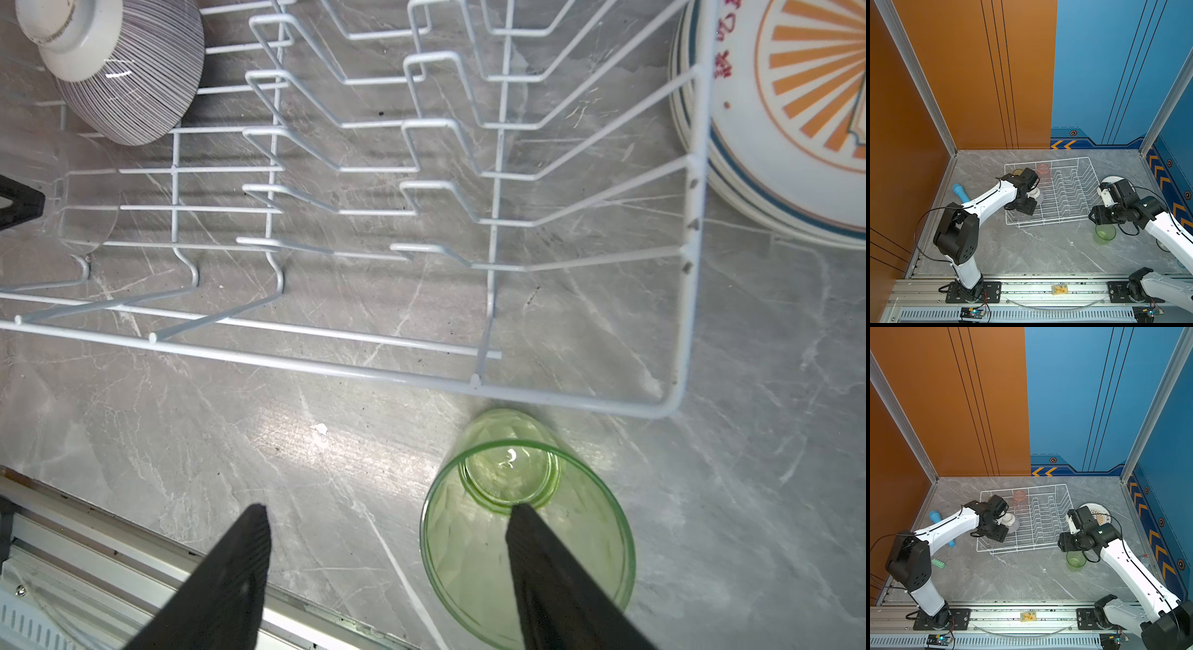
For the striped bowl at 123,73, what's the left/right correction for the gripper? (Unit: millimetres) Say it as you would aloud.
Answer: left one hundred sixty-four millimetres
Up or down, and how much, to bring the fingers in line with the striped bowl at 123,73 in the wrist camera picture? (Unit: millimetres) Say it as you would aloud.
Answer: up one hundred ten millimetres
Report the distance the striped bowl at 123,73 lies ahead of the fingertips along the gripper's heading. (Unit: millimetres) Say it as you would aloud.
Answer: two hundred two millimetres
